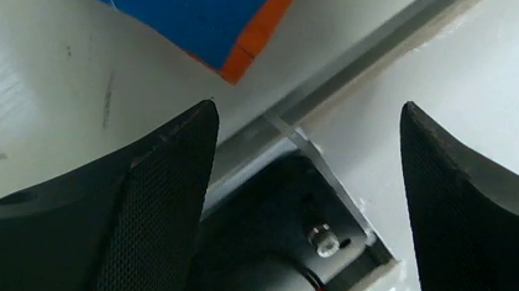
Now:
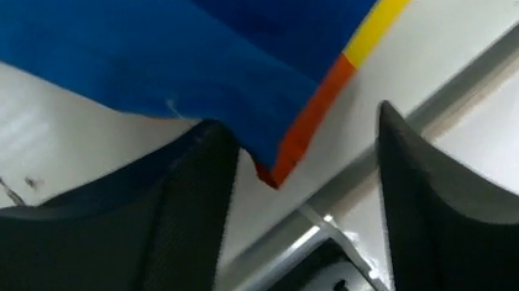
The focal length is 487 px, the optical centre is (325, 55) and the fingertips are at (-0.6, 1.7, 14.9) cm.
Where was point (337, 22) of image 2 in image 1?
out of view
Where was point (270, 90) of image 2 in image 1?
out of view
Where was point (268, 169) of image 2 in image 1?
[228, 59]
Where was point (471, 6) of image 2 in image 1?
out of view
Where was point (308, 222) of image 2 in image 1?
[274, 130]
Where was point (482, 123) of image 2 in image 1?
[467, 36]
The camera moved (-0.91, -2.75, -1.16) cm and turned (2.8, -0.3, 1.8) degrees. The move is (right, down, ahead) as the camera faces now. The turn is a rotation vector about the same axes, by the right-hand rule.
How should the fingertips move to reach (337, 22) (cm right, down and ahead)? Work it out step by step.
Same point in image 1: out of view, so can't triangulate
Estimated depth: about 15.5 cm
Right of the camera = (x - centre x) * depth / focal length = (337 - 325) * 15.5 / 487 = 0.4 cm
Down from the camera = (y - centre y) * depth / focal length = (22 - 55) * 15.5 / 487 = -1.1 cm
From the fingertips = (right, down, depth) - fingertips = (0.4, -1.1, 15.5) - (-0.6, 1.7, 14.9) = (1.0, -2.8, 0.6) cm
Between the fingers? no
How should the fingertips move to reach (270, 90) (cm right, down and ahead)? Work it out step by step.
Same point in image 1: out of view, so can't triangulate
Estimated depth: about 15.0 cm
Right of the camera = (x - centre x) * depth / focal length = (270 - 325) * 15.0 / 487 = -1.7 cm
Down from the camera = (y - centre y) * depth / focal length = (90 - 55) * 15.0 / 487 = 1.1 cm
From the fingertips = (right, down, depth) - fingertips = (-1.7, 1.1, 15.0) - (-0.6, 1.7, 14.9) = (-1.1, -0.6, 0.1) cm
Between the fingers? yes
